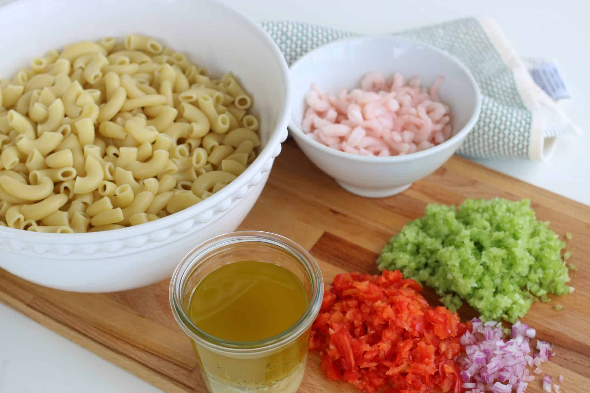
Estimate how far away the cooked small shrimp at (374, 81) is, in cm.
74.5
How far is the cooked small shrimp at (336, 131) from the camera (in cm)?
67.7
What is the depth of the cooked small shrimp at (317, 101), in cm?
71.5
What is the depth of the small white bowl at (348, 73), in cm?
71.7
